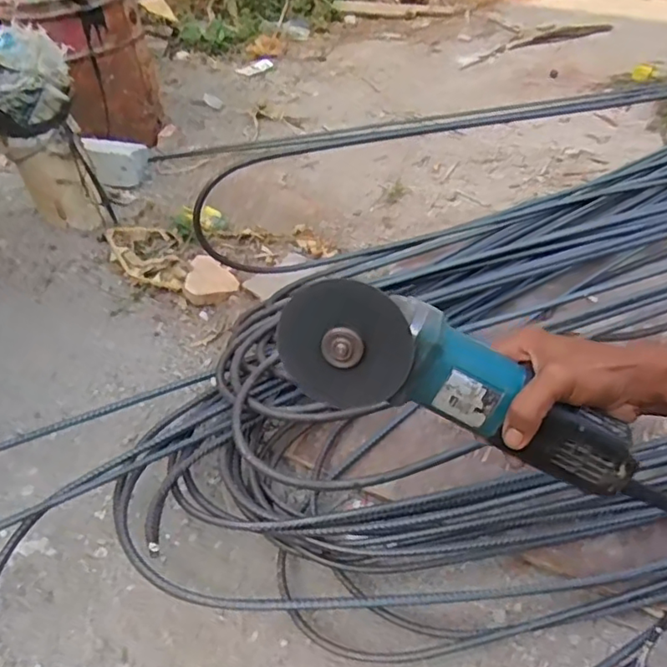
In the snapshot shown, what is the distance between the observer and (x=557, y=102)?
1535mm

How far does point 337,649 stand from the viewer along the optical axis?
1.845 ft

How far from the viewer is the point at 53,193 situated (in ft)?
3.475

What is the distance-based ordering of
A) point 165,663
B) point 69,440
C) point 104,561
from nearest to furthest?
point 165,663 → point 104,561 → point 69,440

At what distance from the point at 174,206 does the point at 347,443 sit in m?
0.754

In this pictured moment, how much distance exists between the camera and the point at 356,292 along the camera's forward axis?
402mm

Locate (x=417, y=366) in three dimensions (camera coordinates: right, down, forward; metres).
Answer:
(0.059, 0.023, 0.420)

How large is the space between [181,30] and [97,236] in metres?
1.349

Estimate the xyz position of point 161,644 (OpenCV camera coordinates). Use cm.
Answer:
(-16.8, 30.5, 58.3)

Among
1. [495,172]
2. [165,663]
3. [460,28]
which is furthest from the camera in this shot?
[460,28]

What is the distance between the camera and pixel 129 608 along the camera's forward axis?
60.0cm

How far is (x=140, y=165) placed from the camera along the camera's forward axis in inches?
51.10

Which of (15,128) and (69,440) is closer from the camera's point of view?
(69,440)

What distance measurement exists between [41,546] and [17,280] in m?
0.520

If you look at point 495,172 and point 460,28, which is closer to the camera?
point 495,172

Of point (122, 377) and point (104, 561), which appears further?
point (122, 377)

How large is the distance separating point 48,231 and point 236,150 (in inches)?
18.90

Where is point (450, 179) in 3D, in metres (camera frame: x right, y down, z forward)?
(0.254, -0.334, 1.297)

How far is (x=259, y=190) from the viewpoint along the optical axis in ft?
4.177

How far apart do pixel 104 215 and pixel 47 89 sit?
9.23 inches

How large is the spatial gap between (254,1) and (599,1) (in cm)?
129.8

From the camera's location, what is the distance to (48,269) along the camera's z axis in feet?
3.371

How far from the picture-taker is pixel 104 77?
4.348 feet
